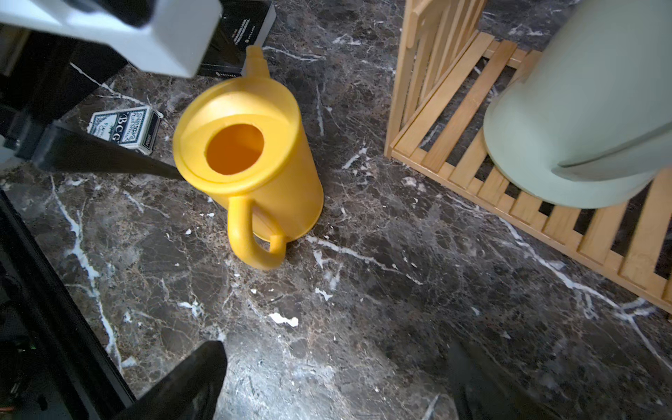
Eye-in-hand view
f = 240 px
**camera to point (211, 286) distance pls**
25.1 cm

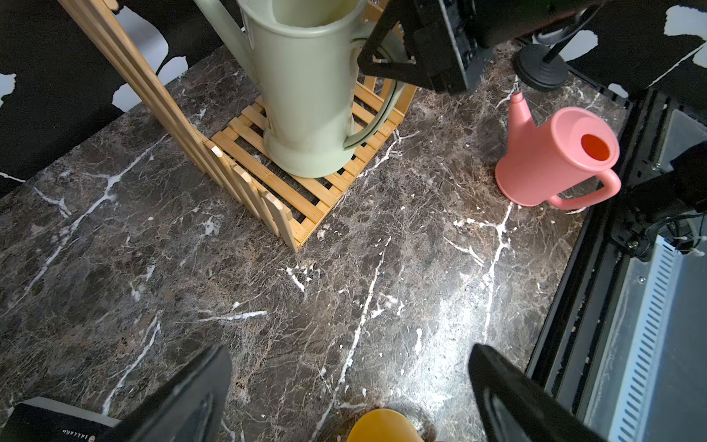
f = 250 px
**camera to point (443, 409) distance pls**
32.8 cm

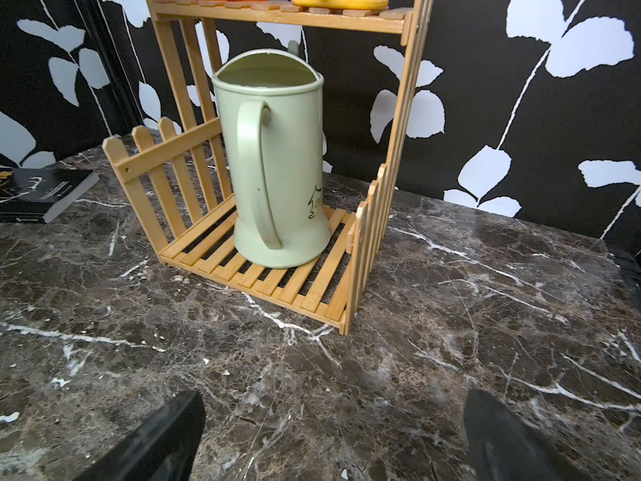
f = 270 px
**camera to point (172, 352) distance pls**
30.7 cm

